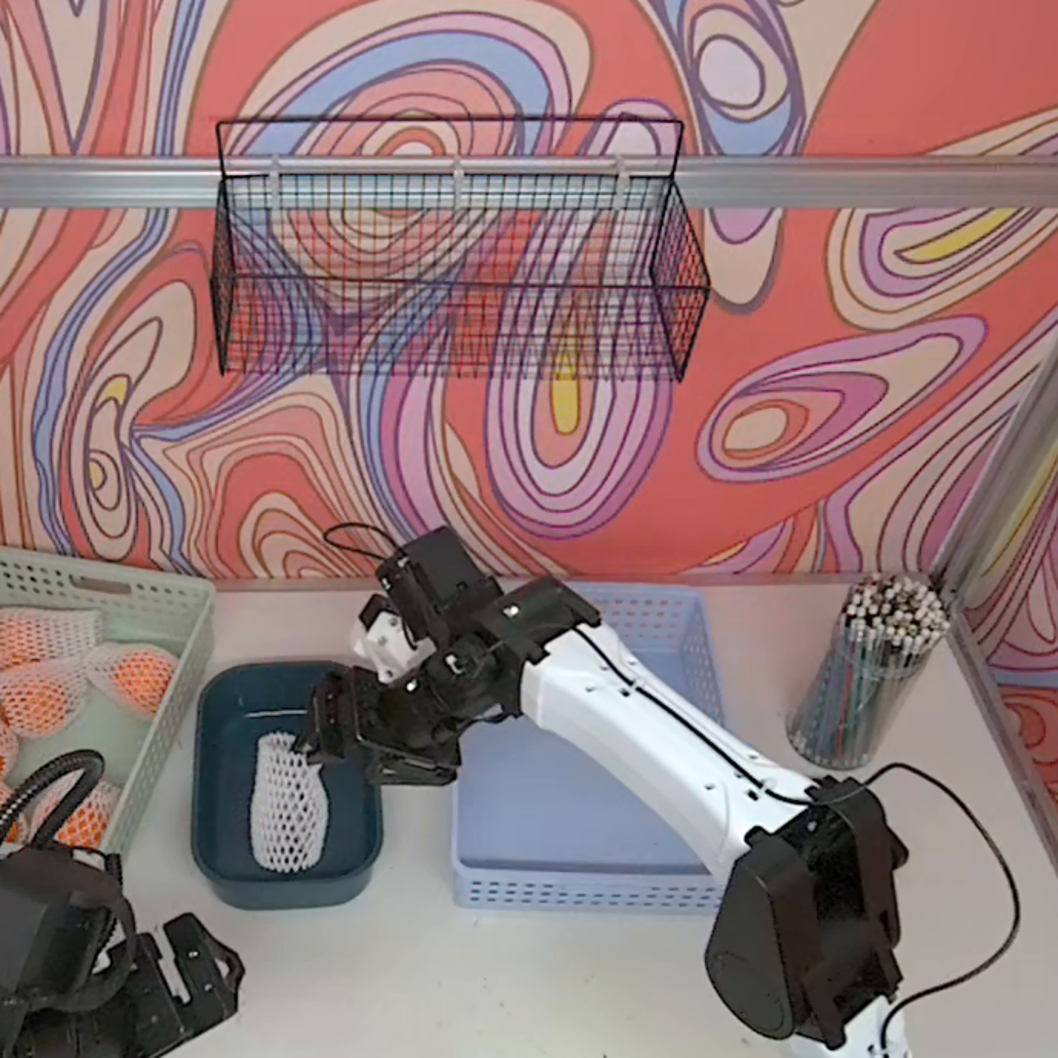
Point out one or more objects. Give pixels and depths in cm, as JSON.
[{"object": "netted orange back right", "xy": [137, 674], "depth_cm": 107.1}, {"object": "cup of pencils", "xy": [888, 625], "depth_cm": 94.1}]
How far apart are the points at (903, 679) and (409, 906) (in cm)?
47.4
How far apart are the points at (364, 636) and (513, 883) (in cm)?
24.1
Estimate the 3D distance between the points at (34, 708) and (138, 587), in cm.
17.1
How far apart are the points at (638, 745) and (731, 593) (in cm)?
68.2
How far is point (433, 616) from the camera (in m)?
0.760
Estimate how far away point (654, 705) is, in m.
0.647
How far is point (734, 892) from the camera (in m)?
0.580
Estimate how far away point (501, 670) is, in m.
0.702
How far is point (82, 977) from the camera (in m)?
0.560
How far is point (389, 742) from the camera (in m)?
0.829
